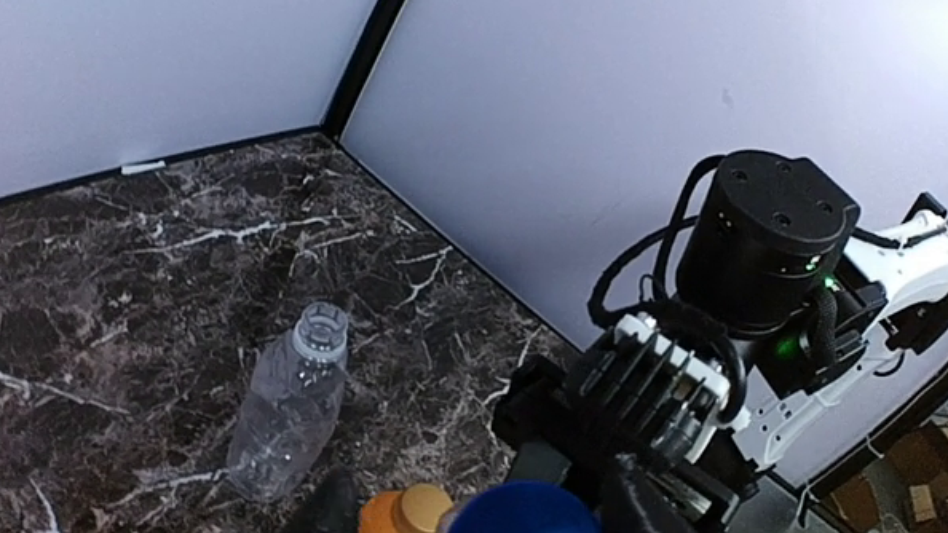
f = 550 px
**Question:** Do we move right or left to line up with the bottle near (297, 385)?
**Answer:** left

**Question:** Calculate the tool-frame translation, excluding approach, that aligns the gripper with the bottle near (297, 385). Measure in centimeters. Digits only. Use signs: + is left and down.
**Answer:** (10.6, 13.5)

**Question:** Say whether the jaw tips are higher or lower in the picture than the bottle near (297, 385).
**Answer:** lower

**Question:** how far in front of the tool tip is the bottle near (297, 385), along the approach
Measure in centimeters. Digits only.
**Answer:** 16.7

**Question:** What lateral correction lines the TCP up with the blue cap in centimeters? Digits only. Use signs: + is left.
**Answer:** -0.6

